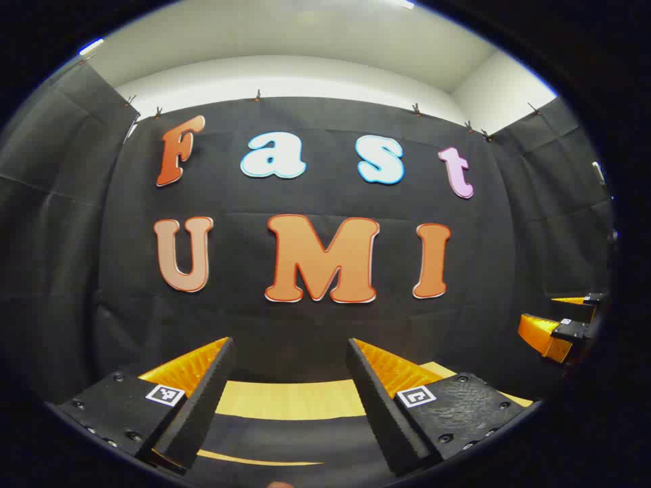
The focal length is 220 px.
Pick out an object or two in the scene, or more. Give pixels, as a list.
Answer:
- jeans [292,444]

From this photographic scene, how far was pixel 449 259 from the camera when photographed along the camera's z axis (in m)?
0.638

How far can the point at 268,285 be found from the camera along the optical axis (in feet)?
2.297

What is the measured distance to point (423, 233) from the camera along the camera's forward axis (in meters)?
0.649

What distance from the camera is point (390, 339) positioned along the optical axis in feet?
2.060

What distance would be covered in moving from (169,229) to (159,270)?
0.655 feet

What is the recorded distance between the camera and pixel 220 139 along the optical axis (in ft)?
2.382

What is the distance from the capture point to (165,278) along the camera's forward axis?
0.672 m

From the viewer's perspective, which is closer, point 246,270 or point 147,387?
point 147,387

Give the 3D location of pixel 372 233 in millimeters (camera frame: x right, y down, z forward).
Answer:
(149, -37, 671)

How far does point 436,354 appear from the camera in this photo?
0.611 m

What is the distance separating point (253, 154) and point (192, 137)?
332 mm

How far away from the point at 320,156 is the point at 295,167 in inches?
3.99

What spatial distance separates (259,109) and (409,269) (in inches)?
37.01

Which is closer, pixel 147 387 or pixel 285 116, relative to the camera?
pixel 147 387

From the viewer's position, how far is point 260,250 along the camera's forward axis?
0.706 meters

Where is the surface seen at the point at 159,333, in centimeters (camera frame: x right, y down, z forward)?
(-69.1, 44.5, 65.1)

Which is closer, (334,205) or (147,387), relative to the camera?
(147,387)
